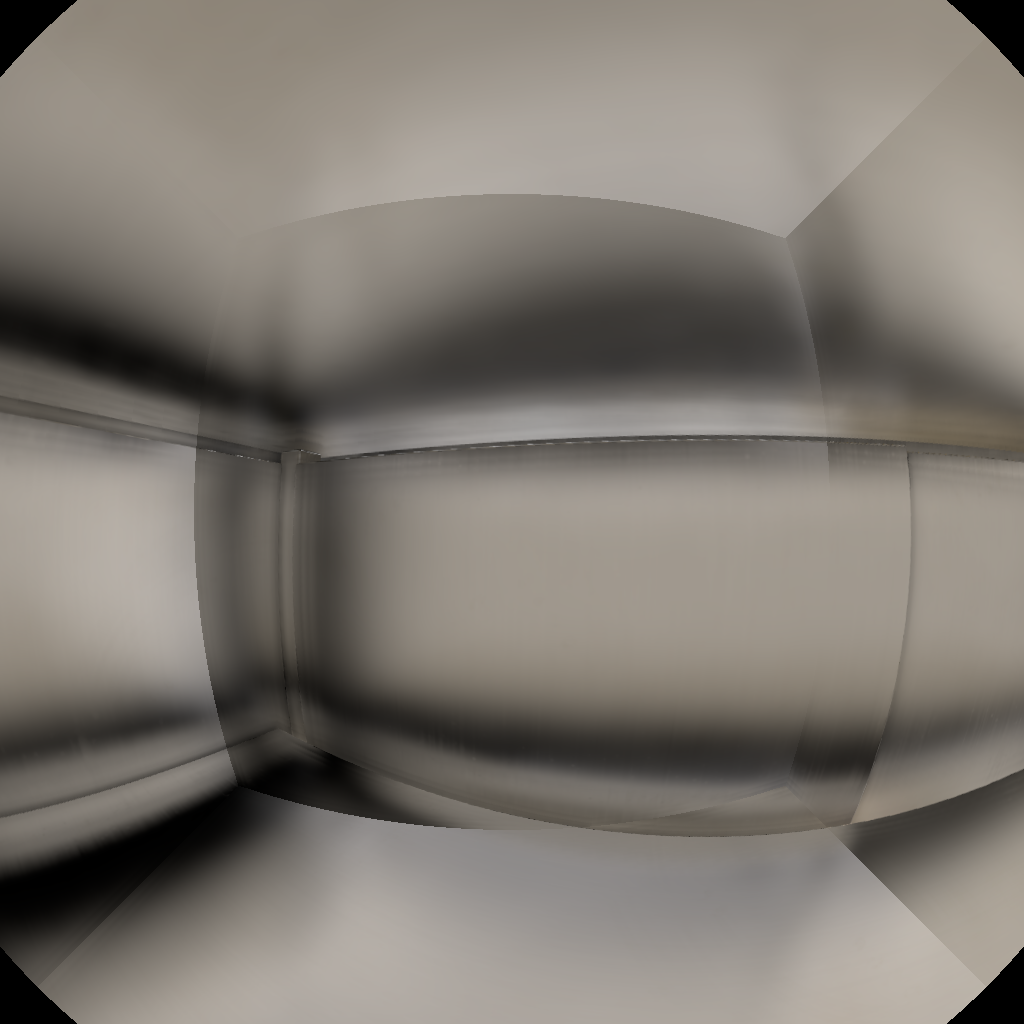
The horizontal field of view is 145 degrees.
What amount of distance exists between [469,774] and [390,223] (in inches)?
15.04

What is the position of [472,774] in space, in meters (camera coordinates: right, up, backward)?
(-0.035, -0.233, -0.306)

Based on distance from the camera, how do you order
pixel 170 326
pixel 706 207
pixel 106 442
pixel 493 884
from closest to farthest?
pixel 706 207
pixel 170 326
pixel 493 884
pixel 106 442

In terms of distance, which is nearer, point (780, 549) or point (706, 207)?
point (706, 207)

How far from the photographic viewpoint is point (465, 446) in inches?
15.46

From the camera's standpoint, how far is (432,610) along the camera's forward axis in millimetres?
326

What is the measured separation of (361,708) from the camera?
13.74 inches

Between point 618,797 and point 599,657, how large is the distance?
127 mm

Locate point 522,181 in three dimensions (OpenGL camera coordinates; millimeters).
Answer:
(3, 82, -77)

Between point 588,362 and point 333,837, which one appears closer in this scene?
point 588,362

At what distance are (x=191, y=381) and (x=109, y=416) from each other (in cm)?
15.1

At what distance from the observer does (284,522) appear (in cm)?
40.4

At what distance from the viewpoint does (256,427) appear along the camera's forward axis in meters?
0.304

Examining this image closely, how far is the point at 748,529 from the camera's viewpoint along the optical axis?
247 mm

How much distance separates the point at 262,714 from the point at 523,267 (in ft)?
1.594

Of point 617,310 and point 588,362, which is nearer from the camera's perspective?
point 617,310

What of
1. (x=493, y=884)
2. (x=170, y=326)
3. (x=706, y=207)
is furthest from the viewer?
(x=493, y=884)

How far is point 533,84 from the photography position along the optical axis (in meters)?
0.047

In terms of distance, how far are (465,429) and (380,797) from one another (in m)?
0.334

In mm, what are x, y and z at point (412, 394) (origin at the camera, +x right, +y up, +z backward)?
(-63, 75, -244)

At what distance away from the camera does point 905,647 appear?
20.7 cm

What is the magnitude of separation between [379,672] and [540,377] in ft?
0.958

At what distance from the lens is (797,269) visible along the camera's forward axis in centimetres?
9.2
